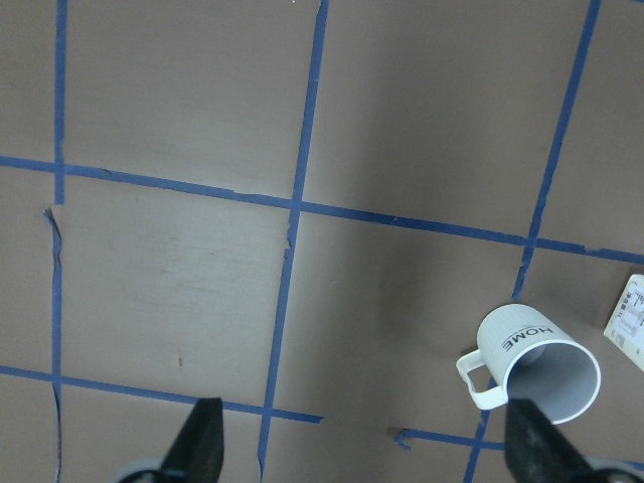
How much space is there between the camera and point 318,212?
47.7 cm

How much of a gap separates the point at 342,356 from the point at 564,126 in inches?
12.75

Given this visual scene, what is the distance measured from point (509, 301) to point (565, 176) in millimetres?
138

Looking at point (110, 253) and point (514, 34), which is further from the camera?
point (110, 253)

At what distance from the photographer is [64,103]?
45.9cm

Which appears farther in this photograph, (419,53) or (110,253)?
(110,253)

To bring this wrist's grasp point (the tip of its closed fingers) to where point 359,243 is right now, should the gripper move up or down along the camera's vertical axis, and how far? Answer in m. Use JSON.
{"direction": "up", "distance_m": 0.058}

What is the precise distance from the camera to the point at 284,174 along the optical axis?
46.9cm

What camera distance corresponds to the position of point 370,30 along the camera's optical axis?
436mm

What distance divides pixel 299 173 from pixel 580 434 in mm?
429

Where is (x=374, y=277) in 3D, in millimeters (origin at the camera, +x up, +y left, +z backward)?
(-36, -53, -490)

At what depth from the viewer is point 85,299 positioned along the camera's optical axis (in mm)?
506

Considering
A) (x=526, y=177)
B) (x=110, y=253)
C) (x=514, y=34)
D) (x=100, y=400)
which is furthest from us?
(x=100, y=400)

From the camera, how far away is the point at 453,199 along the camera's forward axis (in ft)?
1.540

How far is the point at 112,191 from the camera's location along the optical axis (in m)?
0.478

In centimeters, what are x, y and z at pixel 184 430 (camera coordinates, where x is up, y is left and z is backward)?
(-5.0, 3.7, -12.5)

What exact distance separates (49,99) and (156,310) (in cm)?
23.7

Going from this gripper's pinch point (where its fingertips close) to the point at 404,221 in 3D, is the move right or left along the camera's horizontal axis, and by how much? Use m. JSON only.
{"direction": "right", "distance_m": 0.069}

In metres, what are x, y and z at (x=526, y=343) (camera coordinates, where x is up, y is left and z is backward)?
(-0.087, -0.175, -0.404)

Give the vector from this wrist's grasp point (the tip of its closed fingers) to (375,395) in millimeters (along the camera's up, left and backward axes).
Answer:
(-113, -45, -361)

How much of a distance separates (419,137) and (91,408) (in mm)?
472

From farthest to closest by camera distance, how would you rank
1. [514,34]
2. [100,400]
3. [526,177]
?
[100,400] > [526,177] > [514,34]

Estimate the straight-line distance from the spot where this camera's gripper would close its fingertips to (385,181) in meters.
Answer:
0.333

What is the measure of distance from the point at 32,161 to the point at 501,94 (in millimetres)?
470

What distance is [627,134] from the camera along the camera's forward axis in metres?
0.450

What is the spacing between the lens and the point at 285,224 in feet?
1.576
